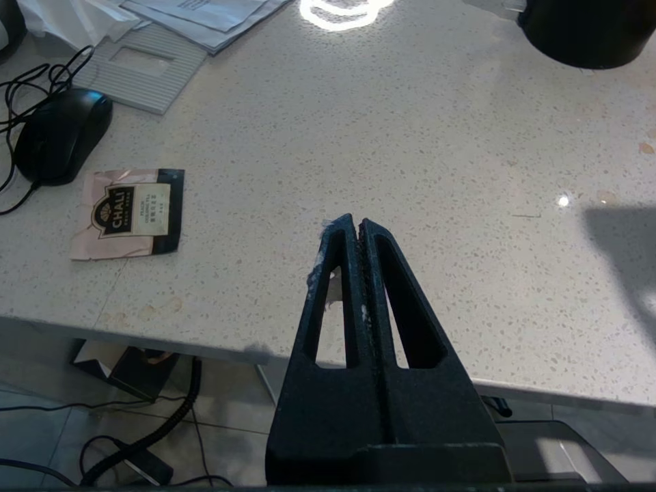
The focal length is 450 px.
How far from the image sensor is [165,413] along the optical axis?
112.8 centimetres

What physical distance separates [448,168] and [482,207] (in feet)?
0.162

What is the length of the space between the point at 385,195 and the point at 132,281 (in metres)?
0.227

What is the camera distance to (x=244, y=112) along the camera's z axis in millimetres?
450

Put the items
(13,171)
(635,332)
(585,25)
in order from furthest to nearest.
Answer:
(585,25) → (13,171) → (635,332)

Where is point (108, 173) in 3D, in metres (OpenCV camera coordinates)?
(-0.198, -0.066, 0.399)

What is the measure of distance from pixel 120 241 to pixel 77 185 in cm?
8.2

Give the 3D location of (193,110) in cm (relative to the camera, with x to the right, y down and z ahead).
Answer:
(-13.7, -13.8, 45.0)

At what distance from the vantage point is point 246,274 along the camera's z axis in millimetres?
363

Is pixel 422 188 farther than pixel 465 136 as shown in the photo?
No

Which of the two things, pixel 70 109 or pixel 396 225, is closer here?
pixel 396 225

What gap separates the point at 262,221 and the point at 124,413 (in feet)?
3.293

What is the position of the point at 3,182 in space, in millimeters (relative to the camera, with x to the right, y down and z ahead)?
(-301, -59, 404)

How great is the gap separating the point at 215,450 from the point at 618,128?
1.037m

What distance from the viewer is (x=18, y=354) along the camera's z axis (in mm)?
728

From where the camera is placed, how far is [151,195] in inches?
15.26

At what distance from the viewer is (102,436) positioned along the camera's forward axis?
110.9cm

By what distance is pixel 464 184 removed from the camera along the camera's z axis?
0.411 metres

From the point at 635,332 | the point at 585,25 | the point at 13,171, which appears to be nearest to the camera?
the point at 635,332

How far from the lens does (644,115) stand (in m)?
0.458

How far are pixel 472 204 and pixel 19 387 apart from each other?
0.828 m

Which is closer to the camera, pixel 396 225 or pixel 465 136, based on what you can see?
pixel 396 225

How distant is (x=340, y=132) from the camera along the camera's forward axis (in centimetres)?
43.9
